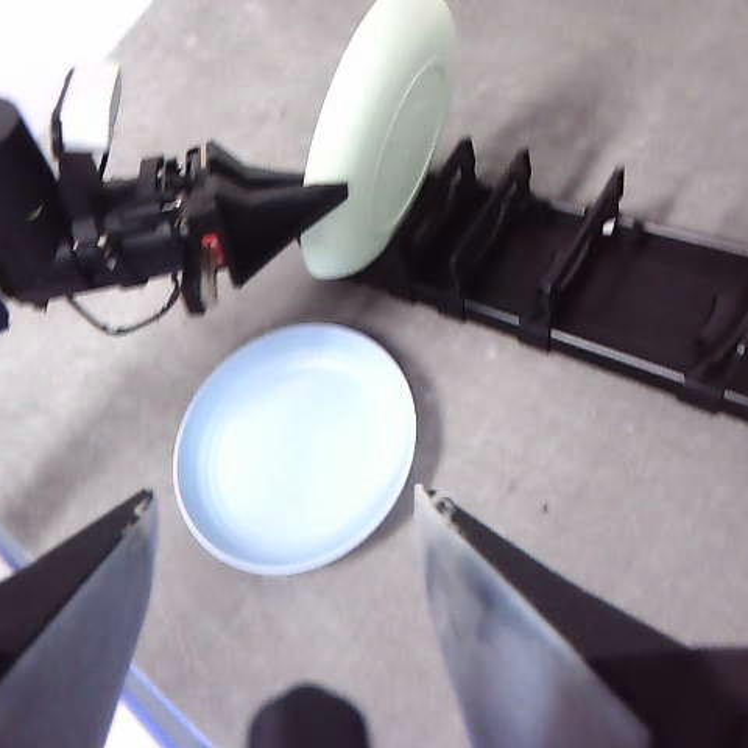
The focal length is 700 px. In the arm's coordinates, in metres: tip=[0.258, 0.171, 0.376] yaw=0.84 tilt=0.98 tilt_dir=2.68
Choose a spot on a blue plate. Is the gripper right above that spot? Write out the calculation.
Blue plate: at (295, 444)
Spot straight below the gripper: (518, 734)
Offset right in the picture ≈ -0.138 m
Offset up in the picture ≈ 0.204 m
Picture right, in the arm's axes = (cos(yaw), sin(yaw)) = (cos(0.84), sin(0.84)) = (0.667, 0.745)
Picture up, in the arm's axes = (-sin(yaw), cos(yaw)) = (-0.745, 0.667)
Move = offset right × picture right + offset up × picture up = -0.138 × (0.667, 0.745) + 0.204 × (-0.745, 0.667) = (-0.244, 0.033) m
Goal = tip + move = (0.258, 0.171) + (-0.244, 0.033) = (0.014, 0.204) m
Length of the move = √((-0.244)² + 0.033²) = 0.246 m
Lined up (within 0.02 m)? 0.246 ≥ 0.02, so no
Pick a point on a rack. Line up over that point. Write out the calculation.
Rack: at (630, 298)
Spot straight below the gripper: (518, 734)
Offset right in the picture ≈ 0.119 m
Offset up in the picture ≈ 0.268 m
Picture right, in the arm's axes = (cos(yaw), sin(yaw)) = (cos(0.84), sin(0.84)) = (0.667, 0.745)
Picture up, in the arm's axes = (-sin(yaw), cos(yaw)) = (-0.745, 0.667)
Move = offset right × picture right + offset up × picture up = 0.119 × (0.667, 0.745) + 0.268 × (-0.745, 0.667) = (-0.120, 0.267) m
Goal = tip + move = (0.258, 0.171) + (-0.120, 0.267) = (0.138, 0.438) m
Length of the move = √((-0.120)² + 0.267²) = 0.293 m
Lined up to begin with (within 0.02 m)? 0.293 ≥ 0.02, so no
